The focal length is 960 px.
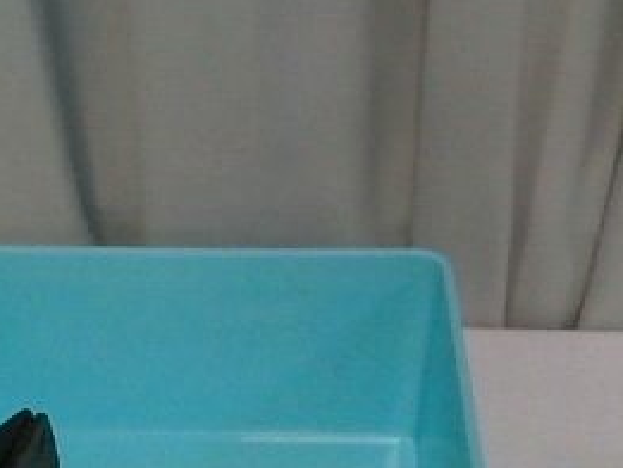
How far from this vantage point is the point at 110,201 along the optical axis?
50.3 cm

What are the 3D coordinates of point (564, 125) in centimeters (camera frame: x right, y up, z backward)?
(12.1, 5.2, -45.4)

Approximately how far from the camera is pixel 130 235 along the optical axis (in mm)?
514

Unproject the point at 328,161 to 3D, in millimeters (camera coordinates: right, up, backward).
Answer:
(8, 36, -470)

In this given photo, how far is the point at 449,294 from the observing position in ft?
1.263

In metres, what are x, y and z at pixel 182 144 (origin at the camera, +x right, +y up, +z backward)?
(-0.063, 0.044, -0.467)

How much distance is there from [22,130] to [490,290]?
9.94 inches

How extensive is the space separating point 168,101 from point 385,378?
165 mm

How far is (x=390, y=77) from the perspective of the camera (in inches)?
17.97

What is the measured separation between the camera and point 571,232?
49.3 centimetres

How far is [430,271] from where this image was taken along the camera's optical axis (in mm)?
411

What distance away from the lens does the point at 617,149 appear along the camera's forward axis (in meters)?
0.469

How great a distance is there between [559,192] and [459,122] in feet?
0.232

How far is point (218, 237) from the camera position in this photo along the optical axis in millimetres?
500

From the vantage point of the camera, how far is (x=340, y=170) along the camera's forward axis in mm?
473

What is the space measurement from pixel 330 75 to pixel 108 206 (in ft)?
0.471

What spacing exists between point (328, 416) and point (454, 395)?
0.122 m

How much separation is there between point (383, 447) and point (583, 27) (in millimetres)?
215
